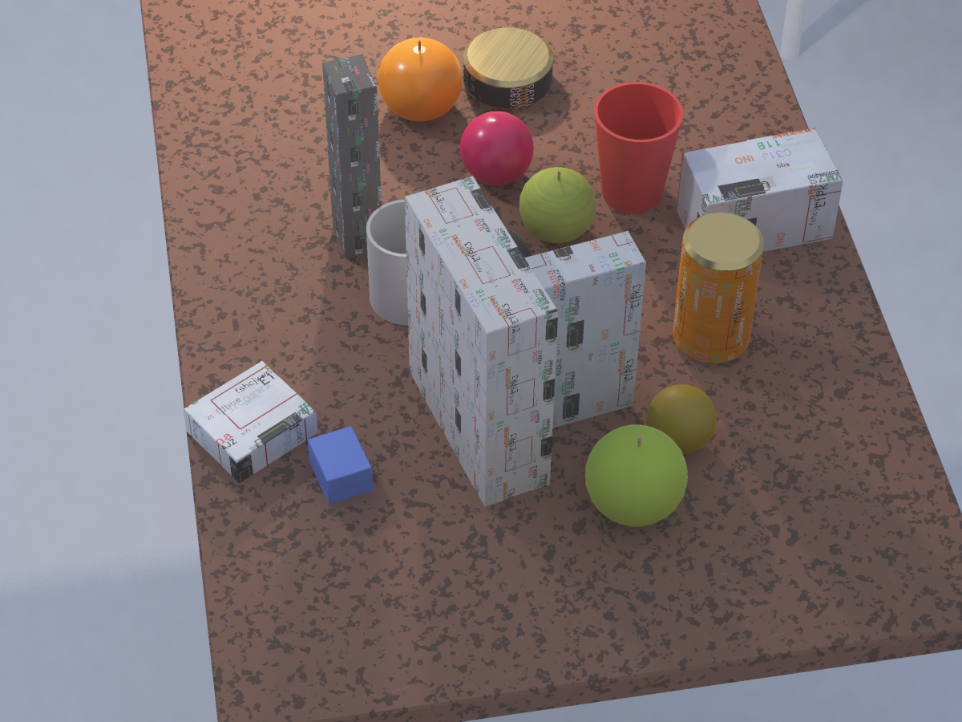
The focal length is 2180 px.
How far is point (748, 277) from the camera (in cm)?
177.2
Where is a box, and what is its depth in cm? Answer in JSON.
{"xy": [250, 421], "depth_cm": 176.4}
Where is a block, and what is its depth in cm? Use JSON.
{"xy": [340, 464], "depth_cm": 173.3}
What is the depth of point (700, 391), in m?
1.760
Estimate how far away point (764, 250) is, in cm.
193.3
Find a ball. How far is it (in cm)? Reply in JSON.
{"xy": [496, 148], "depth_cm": 193.9}
